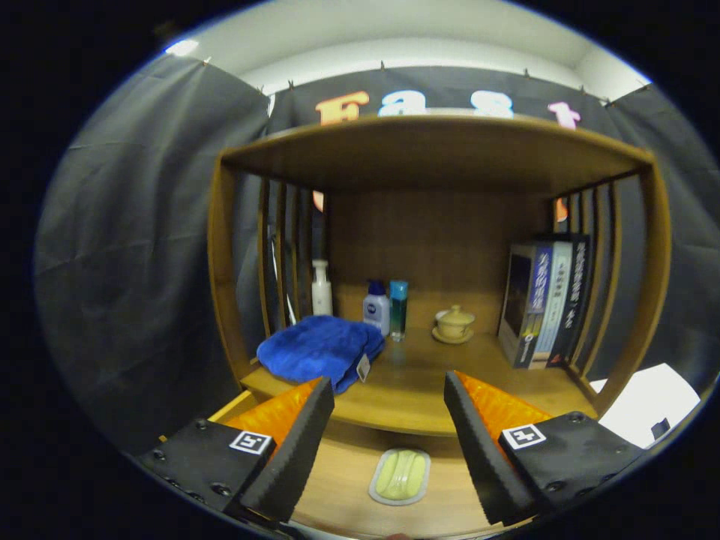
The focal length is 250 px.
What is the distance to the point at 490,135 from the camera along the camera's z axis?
0.211 meters

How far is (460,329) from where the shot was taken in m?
0.463

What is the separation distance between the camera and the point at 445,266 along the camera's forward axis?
1.814ft

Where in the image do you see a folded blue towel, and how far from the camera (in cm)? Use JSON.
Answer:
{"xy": [318, 349], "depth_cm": 37.2}

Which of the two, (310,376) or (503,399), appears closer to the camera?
(503,399)

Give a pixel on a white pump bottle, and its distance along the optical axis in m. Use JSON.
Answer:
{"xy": [322, 289], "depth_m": 0.545}

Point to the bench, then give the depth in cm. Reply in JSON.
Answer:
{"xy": [419, 397], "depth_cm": 30.8}

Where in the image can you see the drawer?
(352, 480)

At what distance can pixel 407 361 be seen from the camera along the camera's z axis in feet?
1.395

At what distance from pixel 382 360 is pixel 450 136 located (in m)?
0.434

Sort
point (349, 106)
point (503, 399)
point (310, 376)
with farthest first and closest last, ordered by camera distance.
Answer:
1. point (349, 106)
2. point (310, 376)
3. point (503, 399)

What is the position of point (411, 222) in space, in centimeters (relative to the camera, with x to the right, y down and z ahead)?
(12.0, -13.1, 56.6)

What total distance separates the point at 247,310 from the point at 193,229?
0.495 meters

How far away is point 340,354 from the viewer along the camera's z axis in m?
0.346

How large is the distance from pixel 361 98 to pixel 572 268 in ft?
4.343

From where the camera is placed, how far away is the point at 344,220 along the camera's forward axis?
621mm

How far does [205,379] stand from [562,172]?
1345 mm

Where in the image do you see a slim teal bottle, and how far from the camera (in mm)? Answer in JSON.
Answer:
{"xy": [397, 309], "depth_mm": 512}

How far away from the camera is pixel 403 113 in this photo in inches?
8.13

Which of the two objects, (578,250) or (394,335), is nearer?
(578,250)

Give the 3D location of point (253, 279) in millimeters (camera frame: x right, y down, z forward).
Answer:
(-515, 46, 1103)

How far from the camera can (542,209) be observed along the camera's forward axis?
1.469ft

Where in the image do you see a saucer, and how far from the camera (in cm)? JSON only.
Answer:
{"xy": [459, 340], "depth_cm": 46.6}
